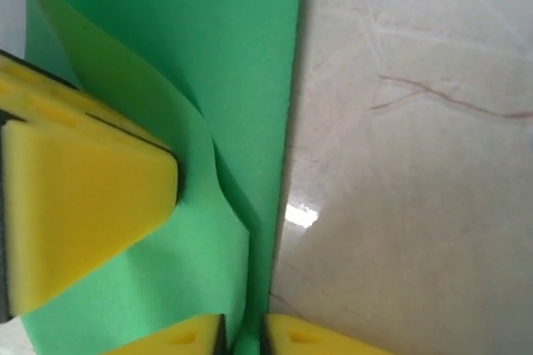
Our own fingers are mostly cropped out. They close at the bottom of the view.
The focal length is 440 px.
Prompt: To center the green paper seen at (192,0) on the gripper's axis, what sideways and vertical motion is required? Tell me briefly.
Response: Go 0.4 inches to the left and 2.6 inches up.

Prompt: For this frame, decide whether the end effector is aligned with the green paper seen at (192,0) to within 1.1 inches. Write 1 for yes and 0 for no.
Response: 0

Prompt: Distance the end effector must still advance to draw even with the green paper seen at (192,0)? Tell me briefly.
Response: I'd say 1.0 inches.

